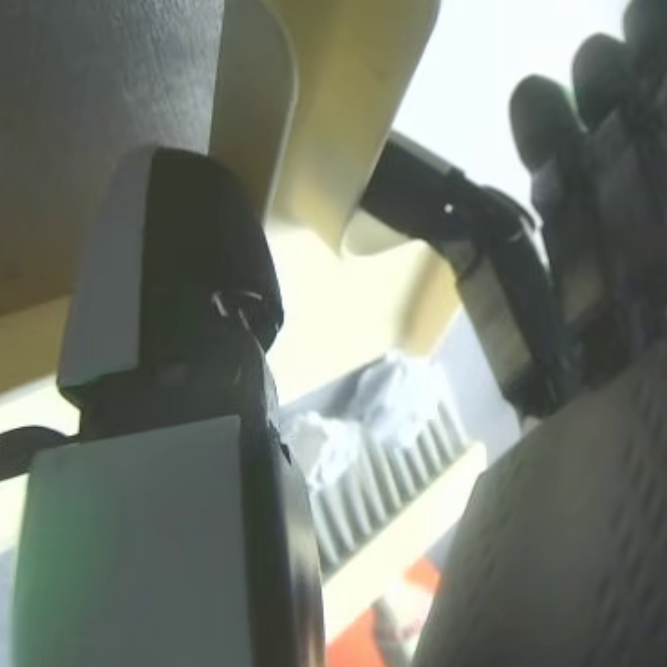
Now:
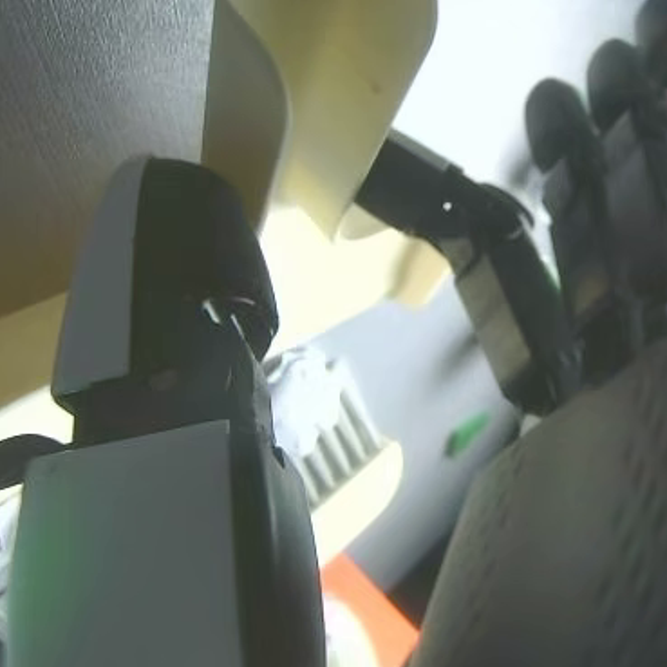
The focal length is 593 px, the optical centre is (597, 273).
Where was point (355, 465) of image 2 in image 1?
[445, 463]
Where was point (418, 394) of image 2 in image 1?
[491, 403]
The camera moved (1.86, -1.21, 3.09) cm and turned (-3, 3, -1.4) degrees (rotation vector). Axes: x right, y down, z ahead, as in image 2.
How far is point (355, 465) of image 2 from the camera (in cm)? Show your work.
In image 1: (445, 463)
Lens distortion: small
With the camera's turn undone = (445, 463) rotated by (3, -3, 1.4) degrees = (410, 428)
Shift in x = 410 - 355 = 55 px
Pixels from centre = 410 - 597 = -187 px
Depth = (focal length · move right - pixels from centre · move ahead) / shift = (593 · 1.86 - (-187) · 3.09) / 55 = (1102.98 - (-577.83)) / 55 = 1680.81 / 55 = 30.6 cm
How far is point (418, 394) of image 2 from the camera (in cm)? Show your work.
In image 1: (491, 403)
Lens distortion: small
With the camera's turn undone = (491, 403) rotated by (3, -3, 1.4) degrees = (457, 369)
Shift in x = 457 - 418 = 39 px
Pixels from centre = 457 - 597 = -140 px
Depth = (focal length · move right - pixels from centre · move ahead) / shift = (593 · 1.86 - (-140) · 3.09) / 39 = (1102.98 - (-432.6)) / 39 = 1535.58 / 39 = 39.4 cm
